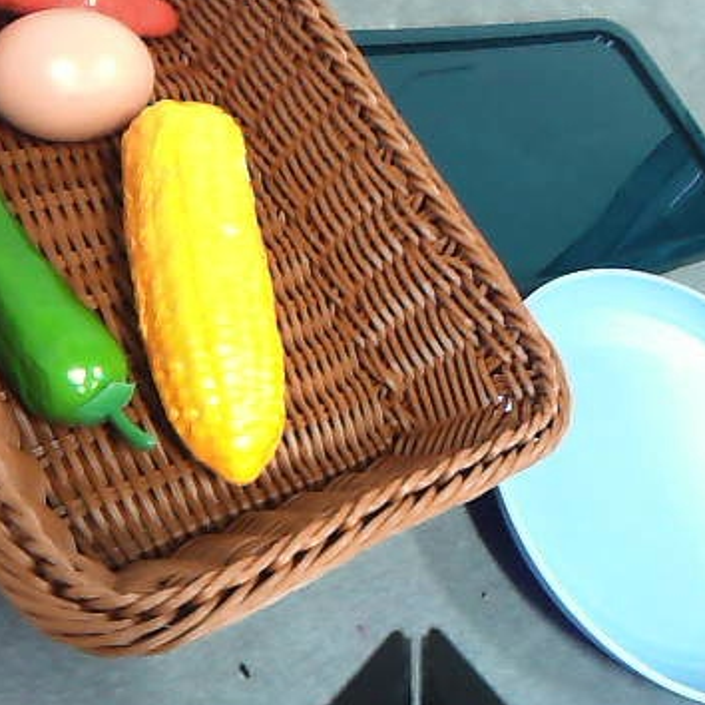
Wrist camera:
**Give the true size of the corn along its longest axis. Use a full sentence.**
The maximum extent of the corn is roughly 13.4cm.

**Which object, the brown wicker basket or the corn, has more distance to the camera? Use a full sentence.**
Depth comparison of the brown wicker basket and the corn: the farther is the brown wicker basket.

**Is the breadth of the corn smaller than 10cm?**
Yes.

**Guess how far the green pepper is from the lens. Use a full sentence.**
The distance between the lens and the green pepper is 27.2cm.

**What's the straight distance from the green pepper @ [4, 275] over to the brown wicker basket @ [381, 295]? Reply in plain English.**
Straight-line distance, the green pepper to the brown wicker basket: 13.3cm.

